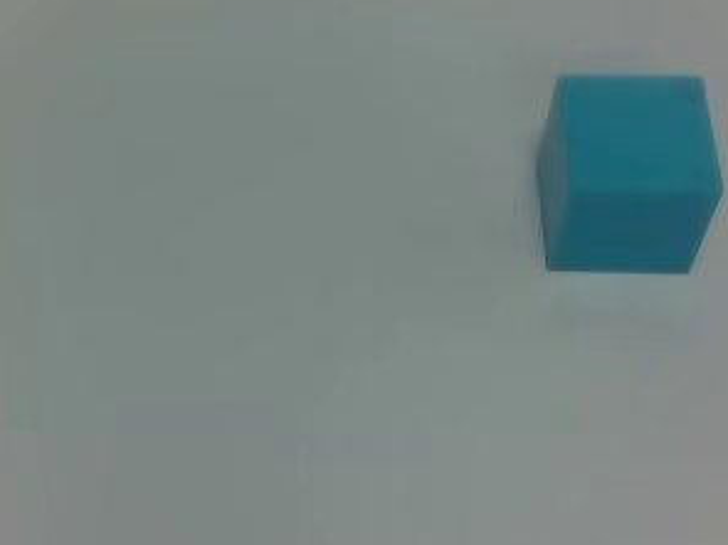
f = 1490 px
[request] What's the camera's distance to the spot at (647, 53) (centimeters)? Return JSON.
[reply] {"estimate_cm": 47.8}
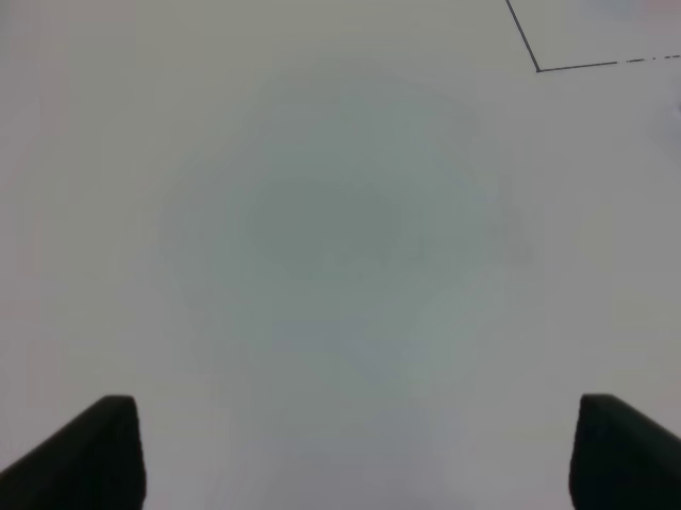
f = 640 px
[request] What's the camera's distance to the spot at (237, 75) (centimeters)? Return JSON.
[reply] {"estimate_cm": 50.1}
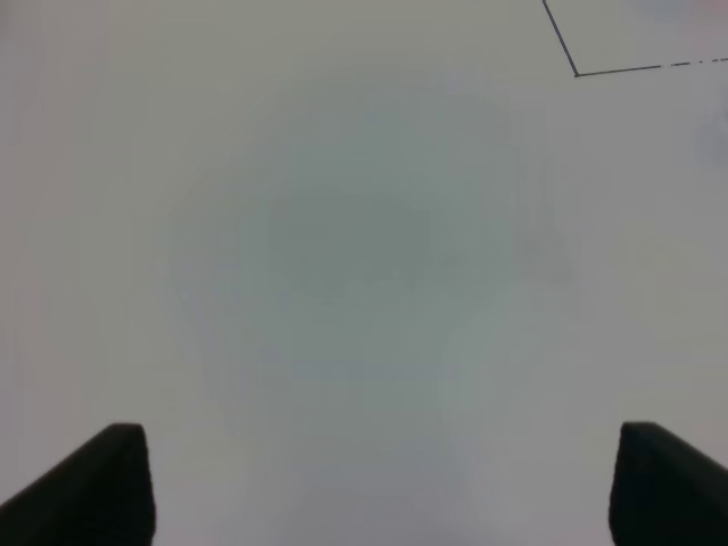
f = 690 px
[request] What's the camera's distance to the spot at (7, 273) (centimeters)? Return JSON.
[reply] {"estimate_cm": 39.9}
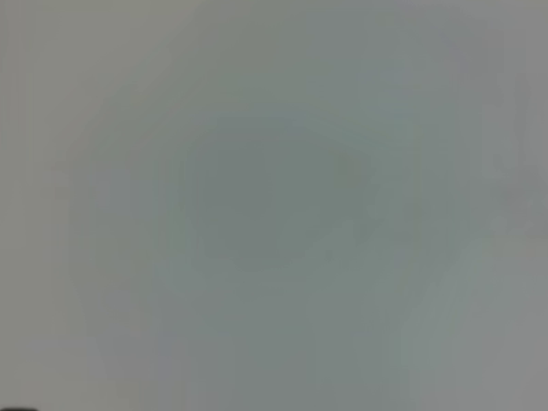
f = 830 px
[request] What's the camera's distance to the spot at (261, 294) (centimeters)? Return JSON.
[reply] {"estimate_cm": 39.4}
